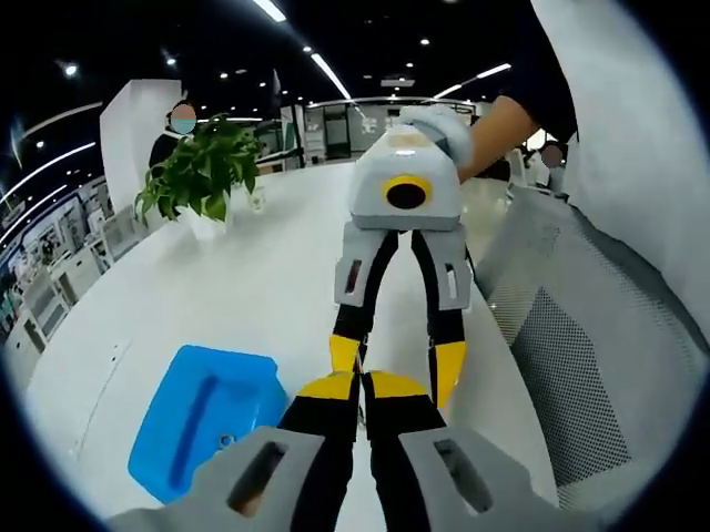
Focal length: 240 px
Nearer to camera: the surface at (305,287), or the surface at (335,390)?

surface at (335,390)

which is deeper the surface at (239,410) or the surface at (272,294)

surface at (272,294)

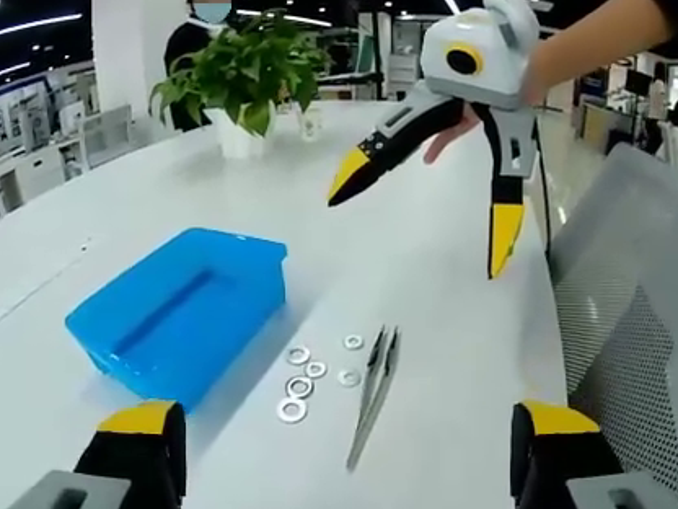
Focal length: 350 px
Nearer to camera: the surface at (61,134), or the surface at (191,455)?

surface at (191,455)

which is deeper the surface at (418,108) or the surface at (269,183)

surface at (269,183)

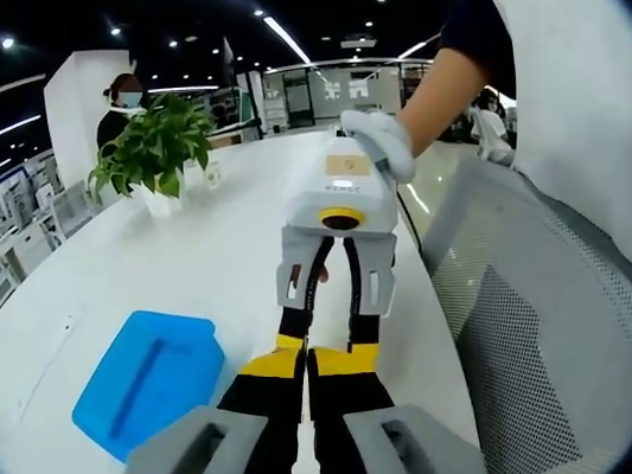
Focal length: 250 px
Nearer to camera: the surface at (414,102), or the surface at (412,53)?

surface at (414,102)

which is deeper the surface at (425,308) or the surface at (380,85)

surface at (380,85)

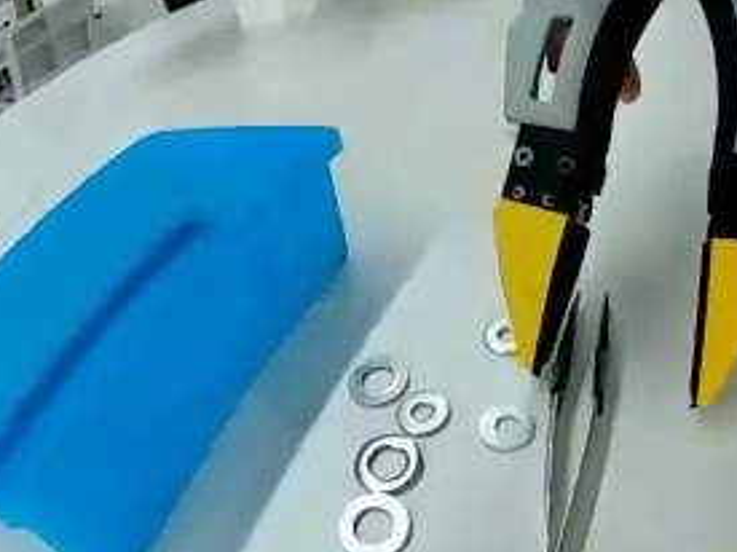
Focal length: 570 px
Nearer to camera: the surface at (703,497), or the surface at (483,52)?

surface at (703,497)

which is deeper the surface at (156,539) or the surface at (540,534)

surface at (156,539)

